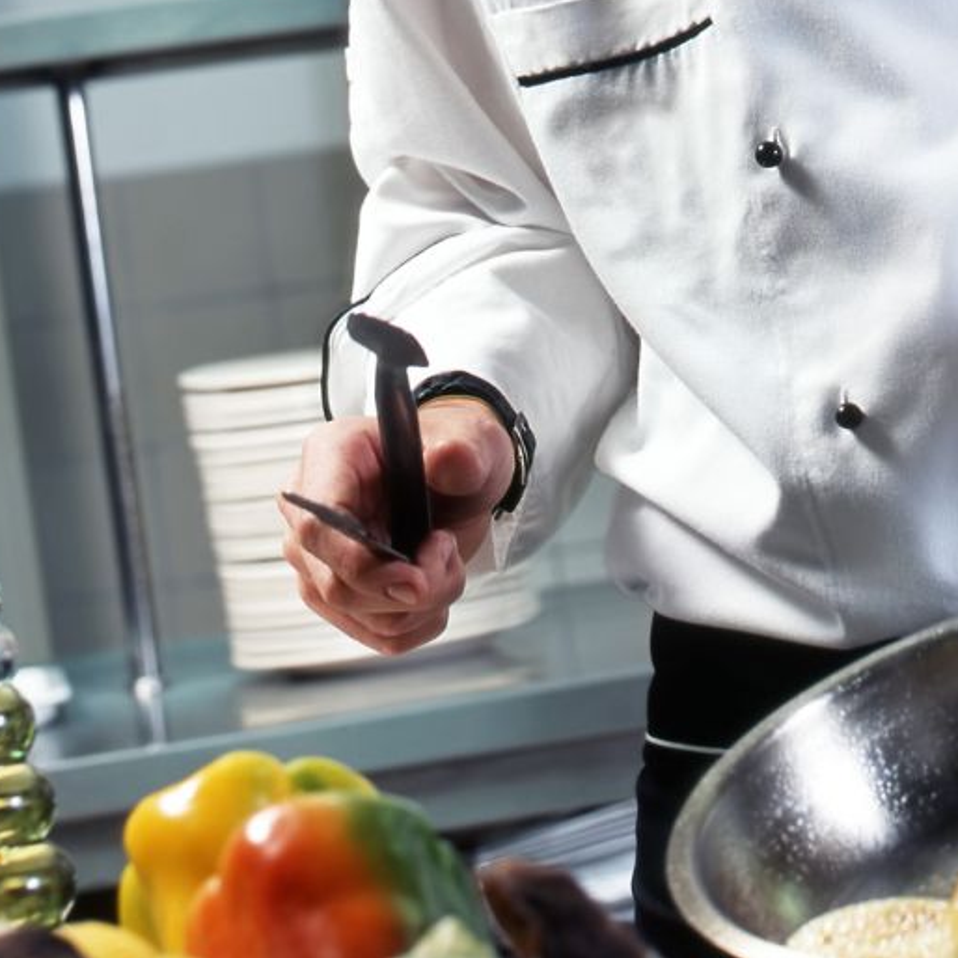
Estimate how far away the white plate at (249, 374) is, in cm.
239.5
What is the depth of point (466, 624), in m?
2.48
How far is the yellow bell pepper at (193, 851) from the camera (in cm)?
81.1
